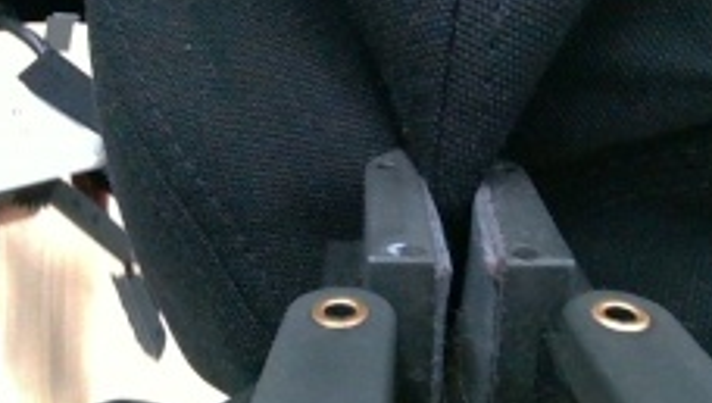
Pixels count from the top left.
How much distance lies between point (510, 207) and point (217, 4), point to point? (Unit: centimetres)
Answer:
Roughly 5.9 cm.
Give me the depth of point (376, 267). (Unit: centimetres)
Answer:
About 7.7 cm from the camera.
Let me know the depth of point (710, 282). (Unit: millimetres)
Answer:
114 mm or so.
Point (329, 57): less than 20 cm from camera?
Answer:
yes
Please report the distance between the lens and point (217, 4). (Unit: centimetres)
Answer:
Around 11.0 cm.
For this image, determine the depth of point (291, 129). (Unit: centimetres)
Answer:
Maybe 10.4 cm.
